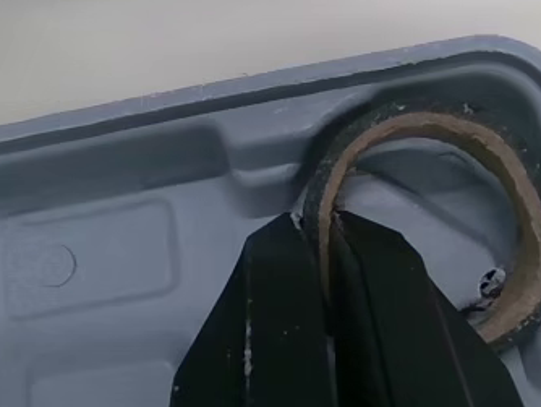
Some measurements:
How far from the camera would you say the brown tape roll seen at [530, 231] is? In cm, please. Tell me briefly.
Approximately 9.6 cm.
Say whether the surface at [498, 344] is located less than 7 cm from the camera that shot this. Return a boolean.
False
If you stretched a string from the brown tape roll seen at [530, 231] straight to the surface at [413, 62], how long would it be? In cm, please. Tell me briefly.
~3.2 cm
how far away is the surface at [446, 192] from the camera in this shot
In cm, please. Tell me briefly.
10.6 cm from the camera.
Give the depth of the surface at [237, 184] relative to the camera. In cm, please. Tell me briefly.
Close to 10.9 cm.
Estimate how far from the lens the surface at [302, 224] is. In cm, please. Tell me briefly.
9.9 cm from the camera.
